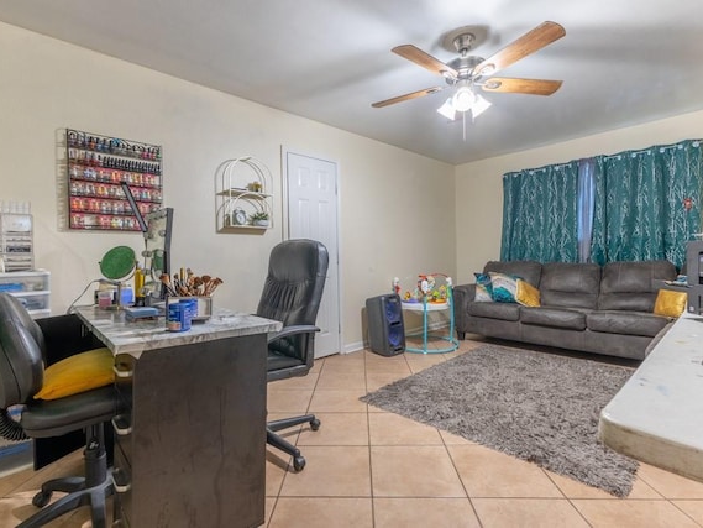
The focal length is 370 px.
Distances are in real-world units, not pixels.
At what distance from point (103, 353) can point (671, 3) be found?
127 inches

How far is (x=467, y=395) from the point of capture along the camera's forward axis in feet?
8.62

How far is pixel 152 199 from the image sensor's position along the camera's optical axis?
2.52 metres

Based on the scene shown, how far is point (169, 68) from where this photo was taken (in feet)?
8.31

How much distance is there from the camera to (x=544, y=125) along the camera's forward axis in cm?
376

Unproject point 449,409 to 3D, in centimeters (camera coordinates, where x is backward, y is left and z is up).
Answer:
(-240, -64, -95)

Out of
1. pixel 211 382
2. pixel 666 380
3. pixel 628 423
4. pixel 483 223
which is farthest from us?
pixel 483 223

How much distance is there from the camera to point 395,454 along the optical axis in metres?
1.91

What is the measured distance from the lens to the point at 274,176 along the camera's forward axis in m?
3.25

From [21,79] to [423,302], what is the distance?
3.49 metres

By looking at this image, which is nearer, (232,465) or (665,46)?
(232,465)

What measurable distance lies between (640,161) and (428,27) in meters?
3.00

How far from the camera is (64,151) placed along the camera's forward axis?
220 centimetres

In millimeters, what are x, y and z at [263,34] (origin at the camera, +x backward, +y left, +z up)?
(-2166, 518, 1357)

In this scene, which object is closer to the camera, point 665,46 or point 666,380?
point 666,380

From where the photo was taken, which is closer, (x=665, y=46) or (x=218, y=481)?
(x=218, y=481)

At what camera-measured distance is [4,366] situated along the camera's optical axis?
1.12m

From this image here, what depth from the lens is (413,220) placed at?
4.64 m

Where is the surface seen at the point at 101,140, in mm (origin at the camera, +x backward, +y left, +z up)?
(-2307, 1576, 780)

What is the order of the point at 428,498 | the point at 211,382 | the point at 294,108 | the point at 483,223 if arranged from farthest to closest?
the point at 483,223
the point at 294,108
the point at 428,498
the point at 211,382

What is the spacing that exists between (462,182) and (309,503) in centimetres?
469

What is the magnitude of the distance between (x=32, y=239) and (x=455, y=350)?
3.55 metres

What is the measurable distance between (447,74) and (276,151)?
1.64m
